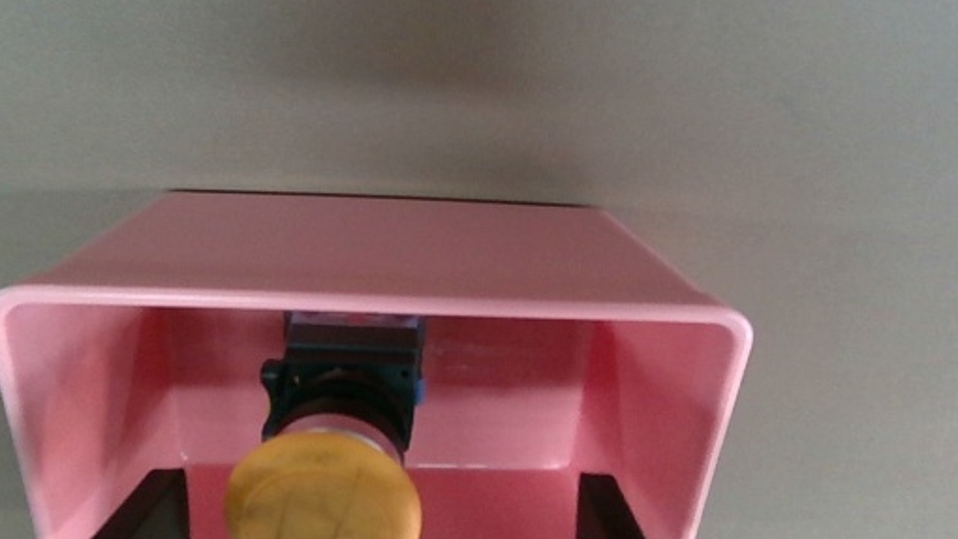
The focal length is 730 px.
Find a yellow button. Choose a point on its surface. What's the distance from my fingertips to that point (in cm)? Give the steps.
Where the fingertips would meet: at (388, 496), depth ≈ 16.4 cm
Yellow button: at (322, 511), depth ≈ 13.8 cm
Ahead = object depth − fingertip depth = 13.8 − 16.4 = -2.6 cm
Right of the fingertips ≈ -1.1 cm
Down from the fingertips ≈ -0.7 cm
Straight-line distance = √(ahead² + right² + down²) = √((-2.6)² + (-1.1)² + (-0.7)²) = 2.9 cm
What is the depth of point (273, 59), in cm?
18.4
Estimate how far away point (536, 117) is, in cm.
19.4
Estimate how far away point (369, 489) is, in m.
0.137
